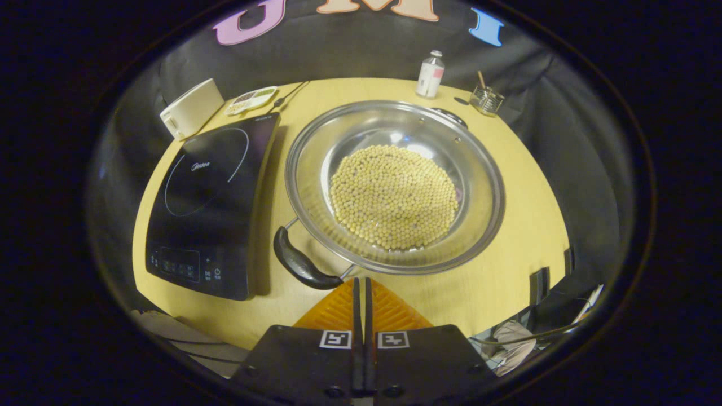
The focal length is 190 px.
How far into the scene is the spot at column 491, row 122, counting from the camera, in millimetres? 400 millimetres.
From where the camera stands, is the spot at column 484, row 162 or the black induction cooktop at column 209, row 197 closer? The black induction cooktop at column 209, row 197.
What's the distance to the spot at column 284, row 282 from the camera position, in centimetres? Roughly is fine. 20 centimetres.
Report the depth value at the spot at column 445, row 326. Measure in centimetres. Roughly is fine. 6 centimetres.
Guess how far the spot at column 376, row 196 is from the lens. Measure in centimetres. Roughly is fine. 26 centimetres.
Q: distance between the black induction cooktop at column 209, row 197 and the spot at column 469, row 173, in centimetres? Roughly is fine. 38 centimetres.
